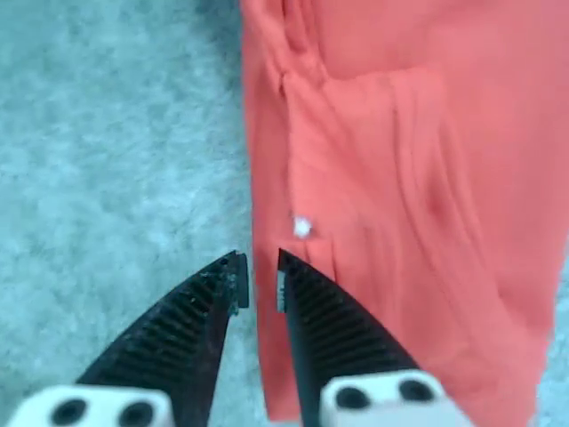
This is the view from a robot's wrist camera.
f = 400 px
[INFO] the spot at pixel (382,23) distance to camera: 12 centimetres
[INFO] distance between the spot at pixel (316,375) and the spot at pixel (66,44): 12 centimetres
[INFO] depth to the spot at pixel (66,44): 12 centimetres
[INFO] the spot at pixel (270,264) to the spot at pixel (150,404) depth separation: 8 centimetres
[INFO] the spot at pixel (118,413) z-depth: 7 centimetres
[INFO] the spot at pixel (270,264) to the spot at pixel (150,404) dist: 8 centimetres
[INFO] range to the spot at pixel (249,28): 12 centimetres
